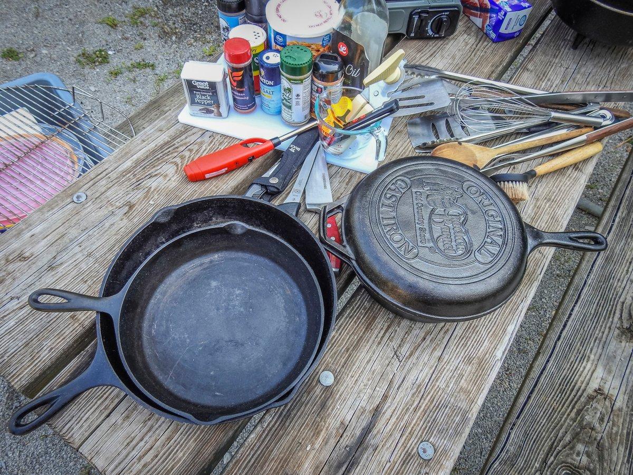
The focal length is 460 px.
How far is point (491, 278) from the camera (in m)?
0.586
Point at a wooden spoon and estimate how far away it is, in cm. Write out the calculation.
Pixel: (489, 154)
Edge pixels: (431, 154), (592, 130)
Apparent size = √((592 - 431)² + (154 - 130)²) = 163 px
Actual size ≈ 26.4 cm
Distance = focal length × actual size / apparent size = 460 × 26.4 / 163 = 74.5 cm
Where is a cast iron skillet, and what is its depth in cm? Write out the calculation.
Pixel: (207, 326)
Edge pixels: (12, 417), (318, 291)
Apparent size = √((318 - 12)² + (417 - 291)²) = 331 px
Actual size ≈ 42.8 cm
Distance = focal length × actual size / apparent size = 460 × 42.8 / 331 = 59.5 cm
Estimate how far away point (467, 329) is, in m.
0.654
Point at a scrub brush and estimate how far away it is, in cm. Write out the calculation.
Pixel: (554, 164)
Edge pixels: (502, 189), (601, 144)
Apparent size = √((601 - 502)² + (189 - 144)²) = 109 px
Actual size ≈ 17.1 cm
Distance = focal length × actual size / apparent size = 460 × 17.1 / 109 = 72.2 cm
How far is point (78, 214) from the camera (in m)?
0.711
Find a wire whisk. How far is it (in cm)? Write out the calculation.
Pixel: (506, 110)
Edge pixels: (453, 103), (601, 122)
Apparent size = √((601 - 453)² + (122 - 103)²) = 149 px
Actual size ≈ 26.5 cm
Distance = focal length × actual size / apparent size = 460 × 26.5 / 149 = 81.8 cm
